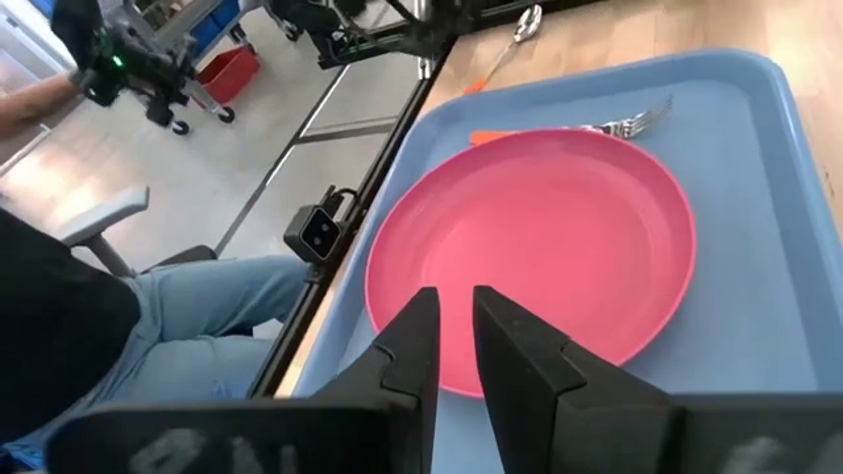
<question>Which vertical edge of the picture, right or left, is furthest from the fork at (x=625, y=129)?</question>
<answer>left</answer>
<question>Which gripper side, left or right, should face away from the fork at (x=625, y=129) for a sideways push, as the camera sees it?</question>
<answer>left</answer>
